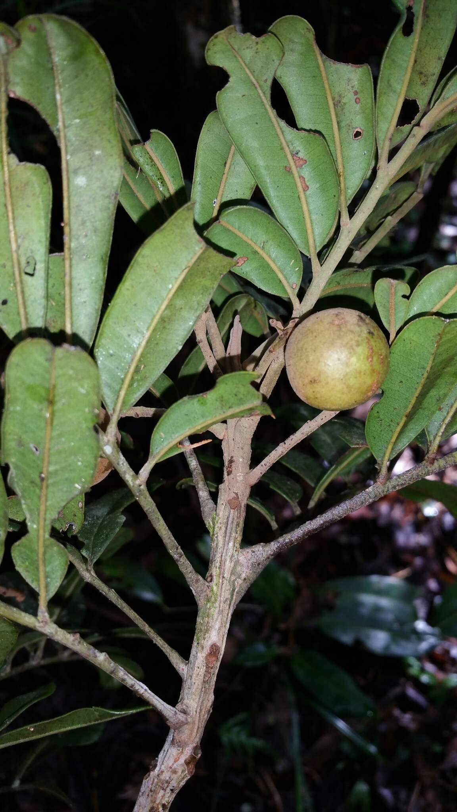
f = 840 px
(1) In the actual world, the round fruit near <336, 359> is how far from the spot at pixel <74, 331> in cm?
Solution: My estimate is 7.9 cm.
(2) In the actual world, the green leaf near <81, 148> is how far from the twig near <155, 518> in cm?
Solution: My estimate is 10.9 cm.
(3) In the actual world, the spot at pixel <226, 550> is how far from the spot at pixel <71, 132> in cm?
Solution: My estimate is 13.8 cm.
